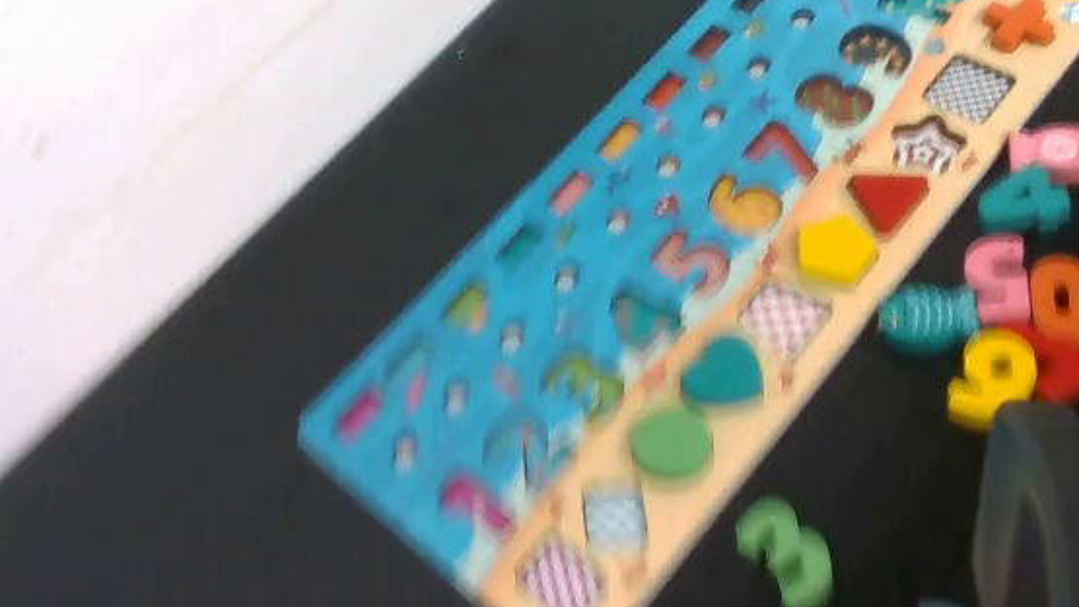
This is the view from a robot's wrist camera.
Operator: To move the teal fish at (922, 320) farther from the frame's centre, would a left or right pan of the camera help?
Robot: left
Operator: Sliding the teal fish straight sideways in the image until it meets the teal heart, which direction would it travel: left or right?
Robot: left
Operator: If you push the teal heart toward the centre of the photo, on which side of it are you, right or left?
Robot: right
